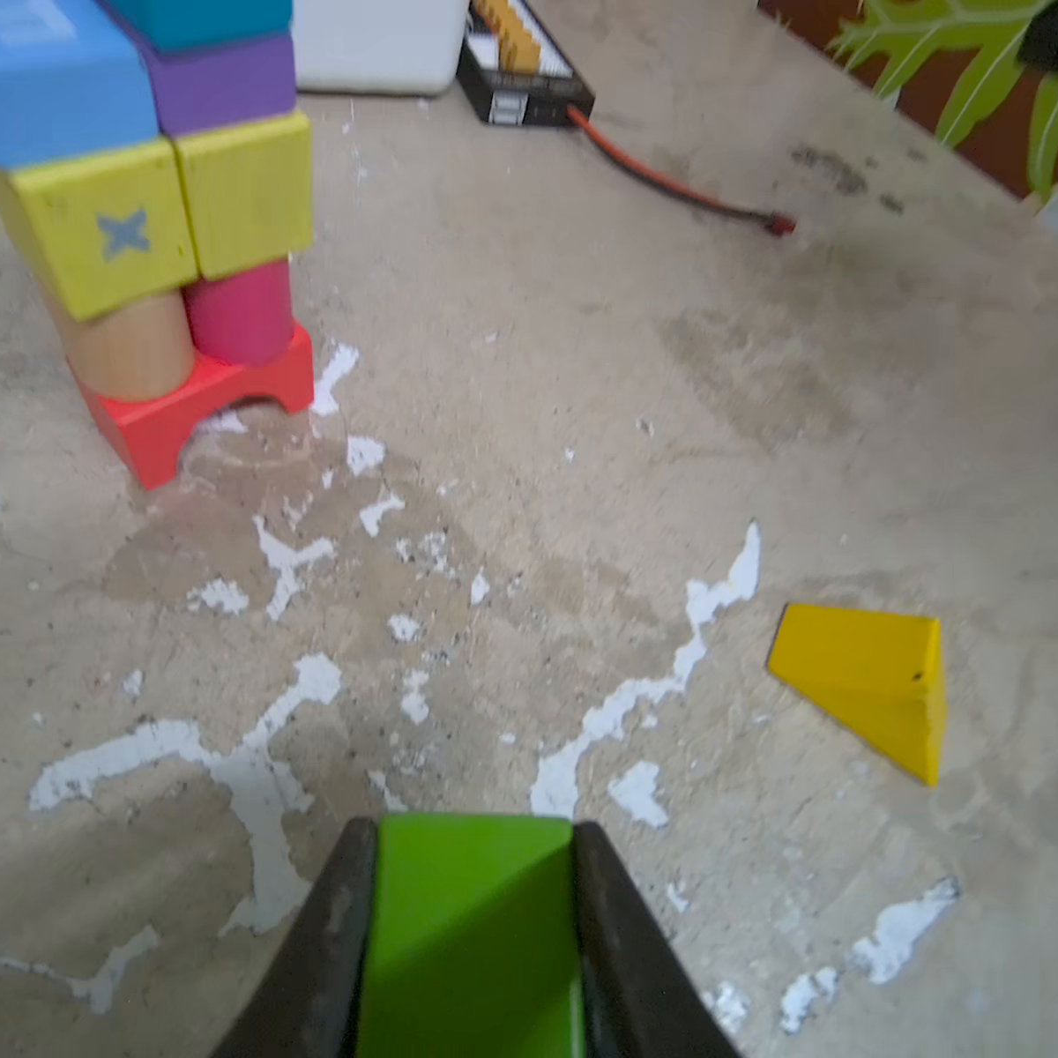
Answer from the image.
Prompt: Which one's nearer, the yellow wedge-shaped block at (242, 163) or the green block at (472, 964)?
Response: the green block

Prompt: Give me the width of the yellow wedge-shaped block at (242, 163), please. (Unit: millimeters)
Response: 29mm

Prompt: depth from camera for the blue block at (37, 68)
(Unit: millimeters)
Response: 98mm

